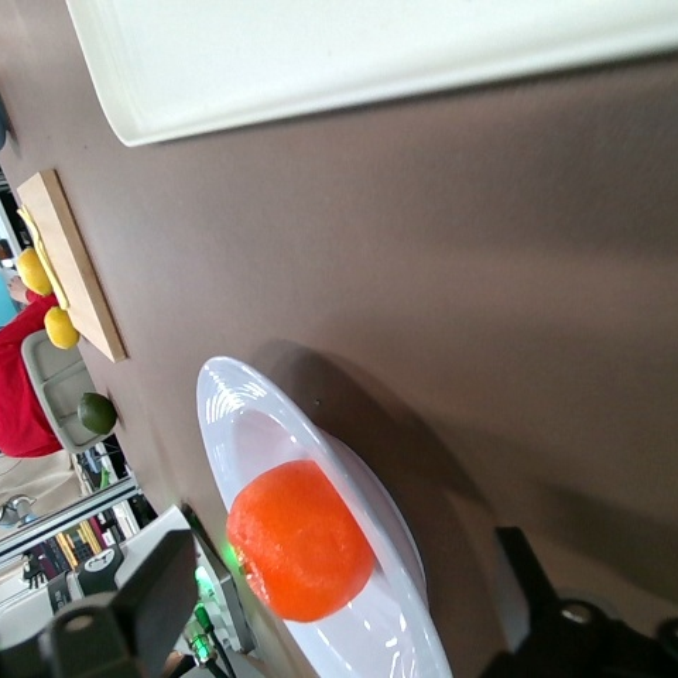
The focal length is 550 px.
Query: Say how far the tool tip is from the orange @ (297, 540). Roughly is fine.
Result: Around 8 cm to the orange @ (297, 540).
